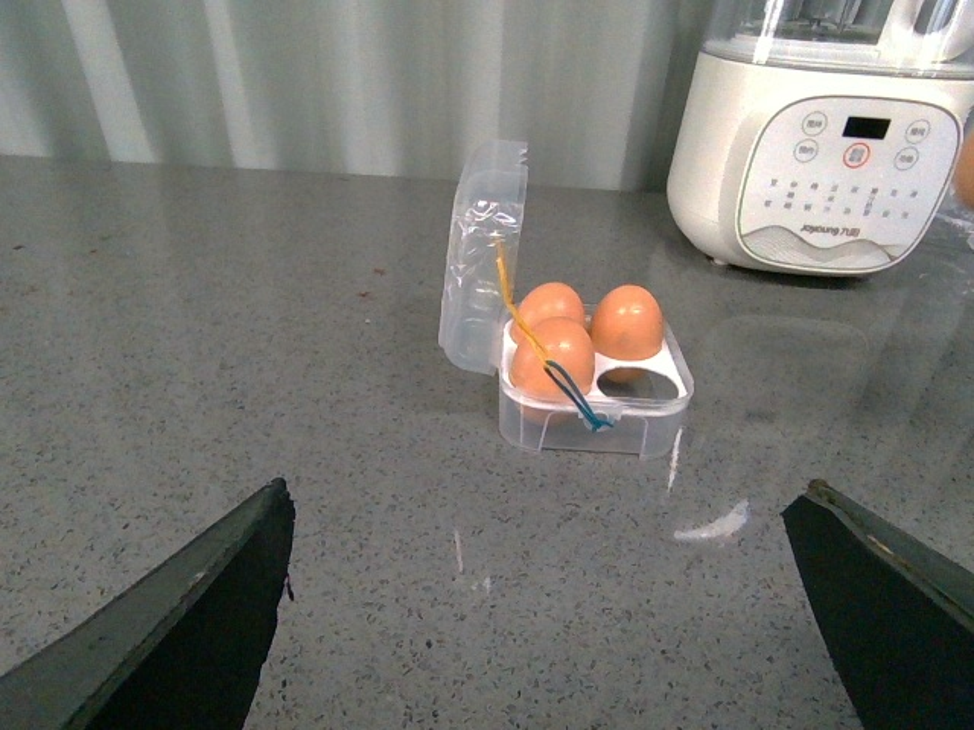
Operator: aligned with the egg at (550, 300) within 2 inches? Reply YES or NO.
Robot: NO
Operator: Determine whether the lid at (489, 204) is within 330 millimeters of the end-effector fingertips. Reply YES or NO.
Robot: YES
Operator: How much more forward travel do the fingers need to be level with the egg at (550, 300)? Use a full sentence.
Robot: In the pointing direction, the distance still to close between the jaws and the egg at (550, 300) is 23.9 centimeters.
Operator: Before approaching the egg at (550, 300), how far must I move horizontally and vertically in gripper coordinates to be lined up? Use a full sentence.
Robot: The in-plane displacement from the gripper axis to the egg at (550, 300) amounts to 2.8 centimeters to the right and 6.6 centimeters down.
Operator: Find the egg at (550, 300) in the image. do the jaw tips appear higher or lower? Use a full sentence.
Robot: The jaw tips are lower in the image.
